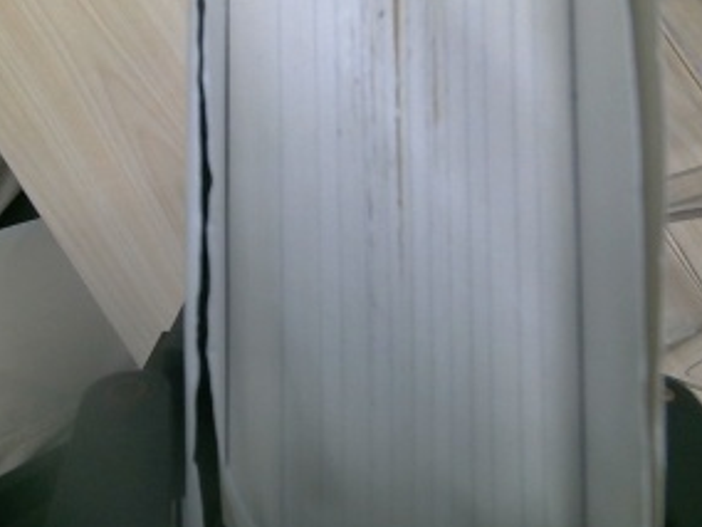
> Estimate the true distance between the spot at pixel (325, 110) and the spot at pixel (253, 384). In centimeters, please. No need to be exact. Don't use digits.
three centimetres
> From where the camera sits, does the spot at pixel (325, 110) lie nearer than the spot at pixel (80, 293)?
yep
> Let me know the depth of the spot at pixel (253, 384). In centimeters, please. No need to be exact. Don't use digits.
six centimetres
